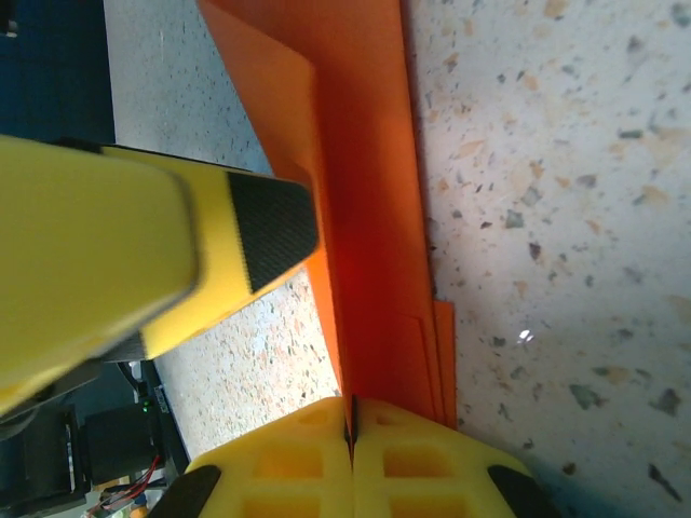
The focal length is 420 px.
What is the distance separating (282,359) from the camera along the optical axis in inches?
5.83

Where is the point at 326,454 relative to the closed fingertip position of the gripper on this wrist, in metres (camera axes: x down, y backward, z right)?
(-0.004, 0.027, -0.005)

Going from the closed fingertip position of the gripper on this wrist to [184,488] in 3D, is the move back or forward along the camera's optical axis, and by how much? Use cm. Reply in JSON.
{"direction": "back", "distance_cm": 3.5}

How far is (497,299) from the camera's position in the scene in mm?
68

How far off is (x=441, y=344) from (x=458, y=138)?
0.037 meters

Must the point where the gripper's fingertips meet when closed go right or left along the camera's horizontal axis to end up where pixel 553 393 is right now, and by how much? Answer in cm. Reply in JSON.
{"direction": "right", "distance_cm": 2.9}

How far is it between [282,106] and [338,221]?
0.123 feet

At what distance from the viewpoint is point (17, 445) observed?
1.082ft

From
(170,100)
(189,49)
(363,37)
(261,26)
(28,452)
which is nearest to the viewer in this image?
(363,37)

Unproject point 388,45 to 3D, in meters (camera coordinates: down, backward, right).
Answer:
(-0.041, -0.079, 0.008)

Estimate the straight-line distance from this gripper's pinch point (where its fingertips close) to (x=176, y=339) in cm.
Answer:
5.1

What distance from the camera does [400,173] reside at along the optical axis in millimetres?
81

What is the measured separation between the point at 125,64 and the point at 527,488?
1.548 ft

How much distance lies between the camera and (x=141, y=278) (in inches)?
1.90

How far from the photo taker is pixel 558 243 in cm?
5.9

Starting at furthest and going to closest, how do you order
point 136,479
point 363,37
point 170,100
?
point 136,479
point 170,100
point 363,37

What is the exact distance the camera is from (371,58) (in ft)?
0.269

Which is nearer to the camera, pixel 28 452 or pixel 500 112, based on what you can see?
pixel 500 112

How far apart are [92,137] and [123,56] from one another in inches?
8.16

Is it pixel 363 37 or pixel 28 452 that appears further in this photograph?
pixel 28 452

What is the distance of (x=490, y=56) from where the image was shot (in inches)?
2.54

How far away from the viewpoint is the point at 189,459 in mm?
340

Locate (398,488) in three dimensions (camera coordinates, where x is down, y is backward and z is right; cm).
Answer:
(3.1, -5.7, 0.7)

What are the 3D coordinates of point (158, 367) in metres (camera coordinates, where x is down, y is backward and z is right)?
(0.107, -0.434, -0.195)

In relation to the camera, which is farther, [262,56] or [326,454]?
[262,56]

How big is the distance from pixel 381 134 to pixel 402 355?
0.044m

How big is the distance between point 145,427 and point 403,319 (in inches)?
15.41
